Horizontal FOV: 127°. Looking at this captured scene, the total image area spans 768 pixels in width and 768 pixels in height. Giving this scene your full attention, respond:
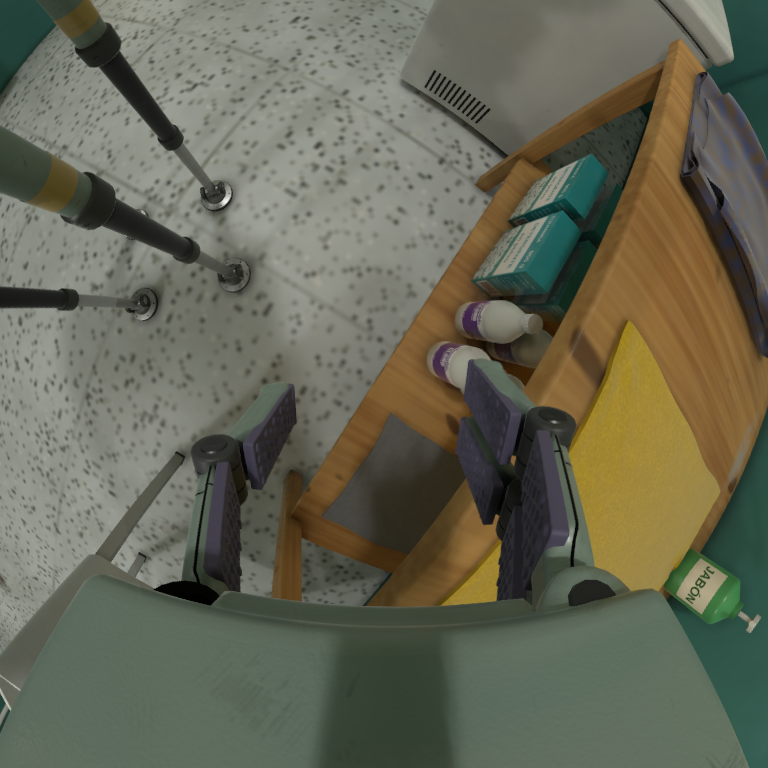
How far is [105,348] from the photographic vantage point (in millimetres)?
828

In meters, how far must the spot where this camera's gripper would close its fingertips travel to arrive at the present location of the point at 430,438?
0.686

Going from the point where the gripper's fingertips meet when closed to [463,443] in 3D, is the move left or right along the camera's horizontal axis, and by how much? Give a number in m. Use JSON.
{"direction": "right", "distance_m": 0.035}

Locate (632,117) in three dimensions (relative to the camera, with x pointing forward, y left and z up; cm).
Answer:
(102.5, -122.6, 131.5)

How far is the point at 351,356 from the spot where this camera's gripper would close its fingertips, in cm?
87.6

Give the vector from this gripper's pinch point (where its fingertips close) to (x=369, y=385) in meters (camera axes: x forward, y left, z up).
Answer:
(0.893, 0.041, 0.011)

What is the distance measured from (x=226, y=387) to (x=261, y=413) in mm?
924

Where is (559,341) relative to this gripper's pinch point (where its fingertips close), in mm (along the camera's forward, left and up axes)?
(108, -135, 47)

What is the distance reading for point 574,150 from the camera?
3.294 feet

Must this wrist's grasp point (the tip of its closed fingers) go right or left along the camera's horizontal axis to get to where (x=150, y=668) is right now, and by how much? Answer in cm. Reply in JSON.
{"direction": "left", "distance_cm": 2.3}

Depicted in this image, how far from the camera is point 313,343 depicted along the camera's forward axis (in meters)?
0.966

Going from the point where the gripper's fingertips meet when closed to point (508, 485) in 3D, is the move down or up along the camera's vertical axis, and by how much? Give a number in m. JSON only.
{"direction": "down", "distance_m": 0.019}

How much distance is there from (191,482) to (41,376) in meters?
0.687

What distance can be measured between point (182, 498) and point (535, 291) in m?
1.157

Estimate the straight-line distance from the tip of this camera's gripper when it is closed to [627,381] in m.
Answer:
0.227

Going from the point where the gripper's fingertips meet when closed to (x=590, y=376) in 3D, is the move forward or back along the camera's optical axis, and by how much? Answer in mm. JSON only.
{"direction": "forward", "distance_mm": 100}

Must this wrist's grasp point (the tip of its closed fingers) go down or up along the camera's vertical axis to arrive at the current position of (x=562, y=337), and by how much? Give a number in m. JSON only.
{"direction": "up", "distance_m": 0.050}

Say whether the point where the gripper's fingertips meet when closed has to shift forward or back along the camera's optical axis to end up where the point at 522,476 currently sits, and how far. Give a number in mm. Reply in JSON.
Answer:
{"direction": "back", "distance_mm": 38}

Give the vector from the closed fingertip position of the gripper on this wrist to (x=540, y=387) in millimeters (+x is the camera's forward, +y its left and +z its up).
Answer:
(102, -115, 12)

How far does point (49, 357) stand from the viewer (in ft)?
2.550
